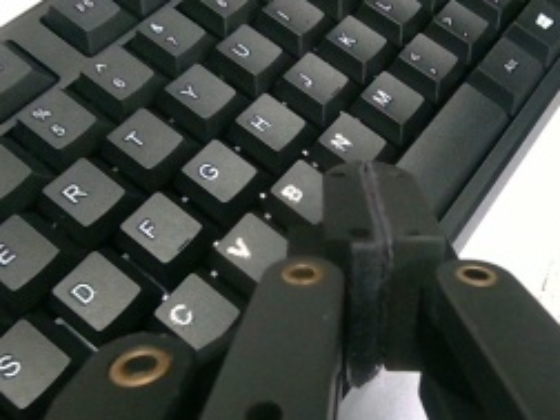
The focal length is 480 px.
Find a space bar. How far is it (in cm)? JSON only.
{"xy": [445, 154], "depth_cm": 12.6}
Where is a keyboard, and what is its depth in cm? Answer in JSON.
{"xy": [92, 167], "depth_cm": 11.0}
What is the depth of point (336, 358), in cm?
6.6
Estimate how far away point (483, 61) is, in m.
0.139
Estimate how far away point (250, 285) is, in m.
0.106
